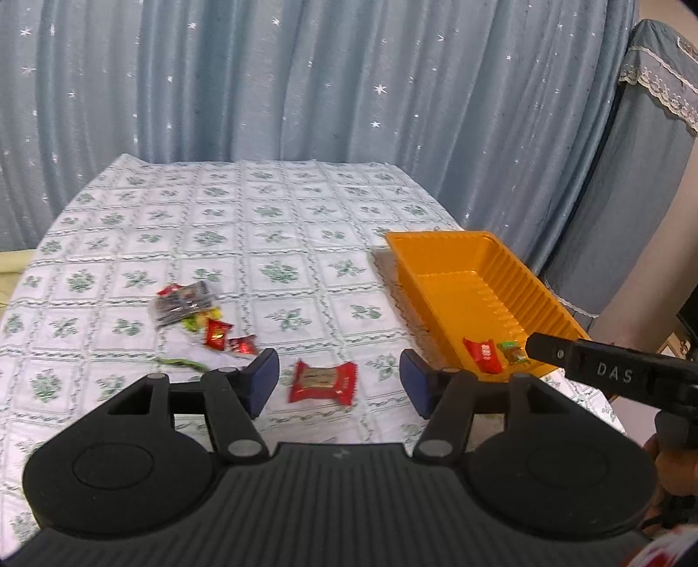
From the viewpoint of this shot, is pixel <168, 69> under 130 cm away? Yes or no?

Yes.

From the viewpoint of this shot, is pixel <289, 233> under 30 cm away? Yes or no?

No.

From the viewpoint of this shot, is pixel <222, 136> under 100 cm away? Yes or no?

Yes.

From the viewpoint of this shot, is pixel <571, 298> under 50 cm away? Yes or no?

No.

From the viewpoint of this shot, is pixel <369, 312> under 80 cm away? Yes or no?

Yes.

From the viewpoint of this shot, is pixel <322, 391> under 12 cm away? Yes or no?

No.

